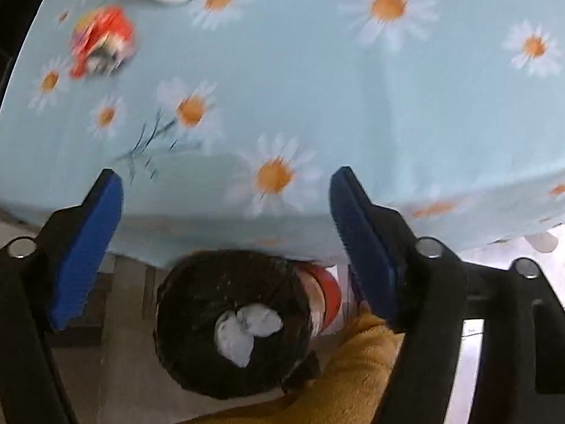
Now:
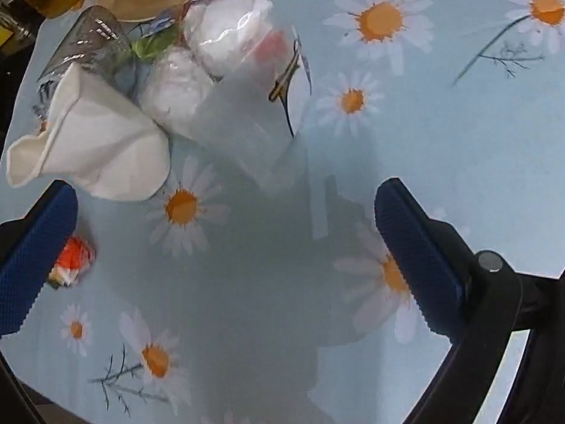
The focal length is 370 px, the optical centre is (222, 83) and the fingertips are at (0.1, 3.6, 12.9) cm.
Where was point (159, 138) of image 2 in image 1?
out of view
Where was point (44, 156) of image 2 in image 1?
out of view
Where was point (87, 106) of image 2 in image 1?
out of view
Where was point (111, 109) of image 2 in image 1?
out of view
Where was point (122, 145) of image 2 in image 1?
out of view
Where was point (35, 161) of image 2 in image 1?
out of view
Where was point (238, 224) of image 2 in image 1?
[266, 0]
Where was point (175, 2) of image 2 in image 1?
out of view
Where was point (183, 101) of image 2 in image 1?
out of view
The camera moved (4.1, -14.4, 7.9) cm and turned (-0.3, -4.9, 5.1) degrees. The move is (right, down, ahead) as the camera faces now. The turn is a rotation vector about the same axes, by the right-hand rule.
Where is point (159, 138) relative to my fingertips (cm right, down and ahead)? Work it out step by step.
Match in image 1: out of view, so can't triangulate
Depth by eye ~ 21.8 cm
Right of the camera = (x - centre x) * depth / focal length = (159 - 222) * 21.8 / 370 = -3.7 cm
Down from the camera = (y - centre y) * depth / focal length = (138 - 83) * 21.8 / 370 = 3.2 cm
Offset = (right, down, depth) - fingertips = (-3.7, 3.2, 21.8) - (0.1, 3.6, 12.9) = (-3.8, -0.4, 8.9) cm
Between the fingers? no
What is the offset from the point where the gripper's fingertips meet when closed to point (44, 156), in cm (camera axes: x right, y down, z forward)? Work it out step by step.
Match in image 1: out of view, so can't triangulate
Depth by eye ~ 16.8 cm
Right of the camera ~ -9.0 cm
Down from the camera ~ 3.7 cm
Offset = (right, down, depth) - fingertips = (-9.0, 3.7, 16.8) - (0.1, 3.6, 12.9) = (-9.1, 0.1, 3.9) cm
Between the fingers? no
